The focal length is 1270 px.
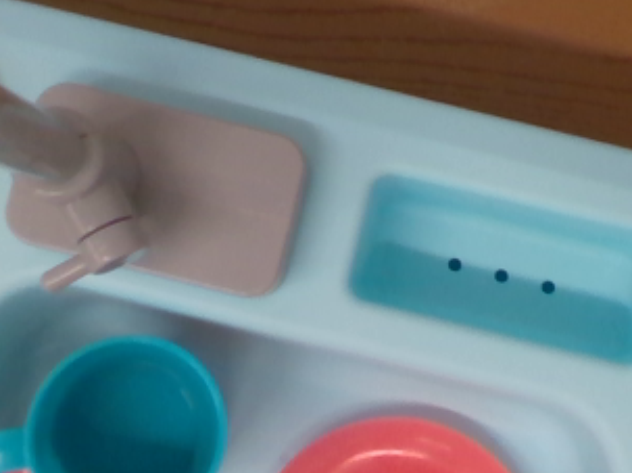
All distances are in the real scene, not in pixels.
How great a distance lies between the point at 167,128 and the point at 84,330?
102 millimetres

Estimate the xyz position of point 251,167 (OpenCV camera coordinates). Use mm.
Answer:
(-19, -20, 377)

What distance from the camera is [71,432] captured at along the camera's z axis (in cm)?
41.9

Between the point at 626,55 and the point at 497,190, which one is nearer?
the point at 497,190

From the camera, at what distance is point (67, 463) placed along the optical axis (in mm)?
412

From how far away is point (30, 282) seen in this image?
1.300ft

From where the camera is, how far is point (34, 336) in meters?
0.438

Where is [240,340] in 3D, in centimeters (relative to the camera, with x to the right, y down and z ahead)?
(-2.6, 3.7, 45.1)

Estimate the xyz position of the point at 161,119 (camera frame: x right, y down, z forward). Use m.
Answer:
(-0.046, -0.035, 0.379)

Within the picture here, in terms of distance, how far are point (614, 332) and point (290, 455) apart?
120mm

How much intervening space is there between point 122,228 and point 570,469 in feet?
0.605

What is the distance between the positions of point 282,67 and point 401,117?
4.1 cm

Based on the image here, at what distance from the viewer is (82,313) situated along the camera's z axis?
44.6cm

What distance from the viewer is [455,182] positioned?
39.0cm

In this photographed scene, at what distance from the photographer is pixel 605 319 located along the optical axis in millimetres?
422

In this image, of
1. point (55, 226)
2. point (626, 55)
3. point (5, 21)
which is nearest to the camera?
point (55, 226)

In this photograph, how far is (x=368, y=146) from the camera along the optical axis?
391mm

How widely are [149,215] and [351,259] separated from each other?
2.46 inches

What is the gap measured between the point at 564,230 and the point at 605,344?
4.0 centimetres

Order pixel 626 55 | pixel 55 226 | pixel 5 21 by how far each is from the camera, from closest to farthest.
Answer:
pixel 55 226 → pixel 5 21 → pixel 626 55

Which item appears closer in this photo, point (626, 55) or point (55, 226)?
point (55, 226)

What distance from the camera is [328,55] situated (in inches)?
19.57
